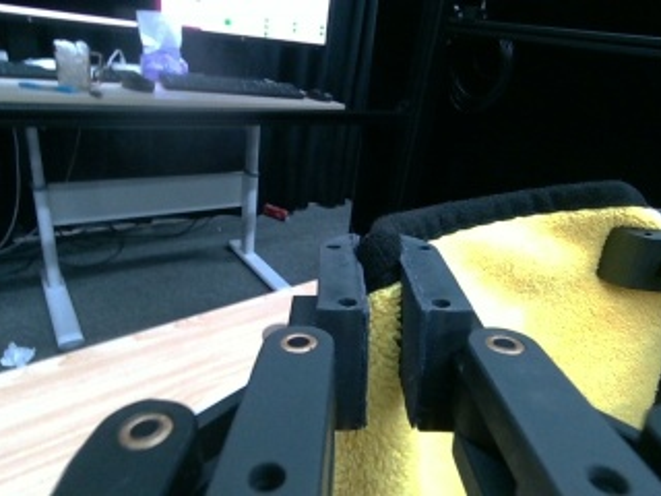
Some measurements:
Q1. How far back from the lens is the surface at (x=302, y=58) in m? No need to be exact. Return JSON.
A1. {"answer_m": 2.2}

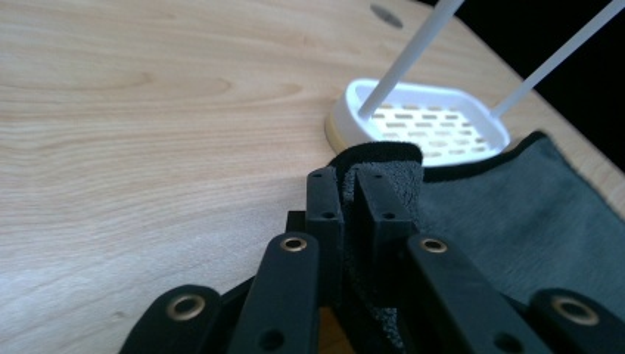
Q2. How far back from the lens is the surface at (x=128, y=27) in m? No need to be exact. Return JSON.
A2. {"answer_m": 0.2}

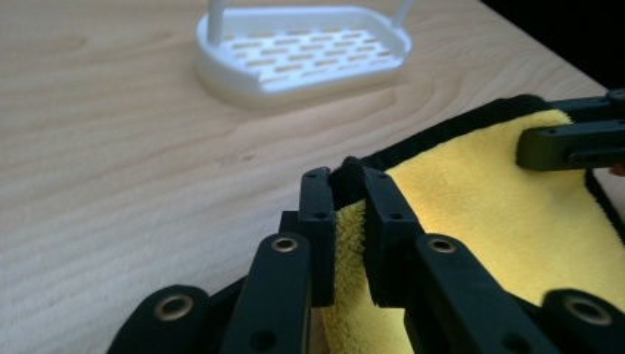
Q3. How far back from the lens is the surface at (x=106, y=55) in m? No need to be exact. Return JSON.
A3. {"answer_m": 0.2}

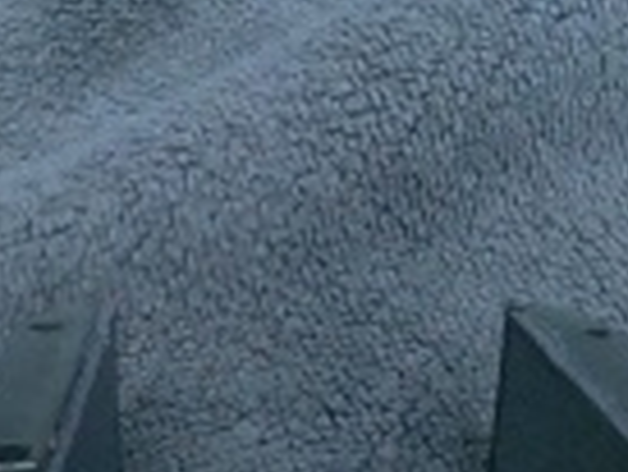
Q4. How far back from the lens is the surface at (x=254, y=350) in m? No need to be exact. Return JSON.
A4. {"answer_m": 0.1}

